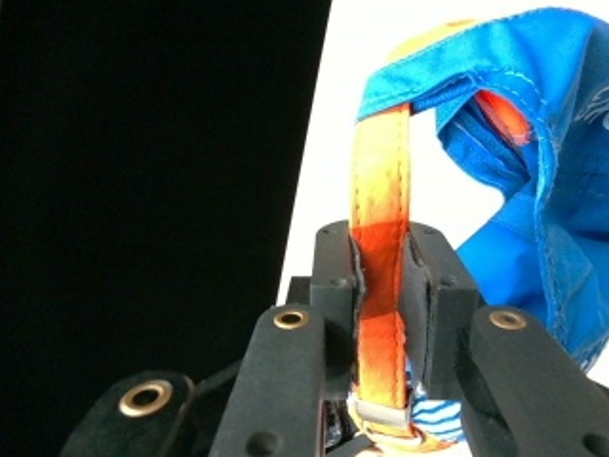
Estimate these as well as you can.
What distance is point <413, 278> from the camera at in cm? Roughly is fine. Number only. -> 9
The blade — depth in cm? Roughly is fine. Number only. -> blade not found
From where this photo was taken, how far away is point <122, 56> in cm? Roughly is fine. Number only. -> 97
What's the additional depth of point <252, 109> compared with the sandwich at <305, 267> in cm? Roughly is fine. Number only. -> can't see any sandwich
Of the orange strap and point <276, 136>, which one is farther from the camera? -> point <276, 136>
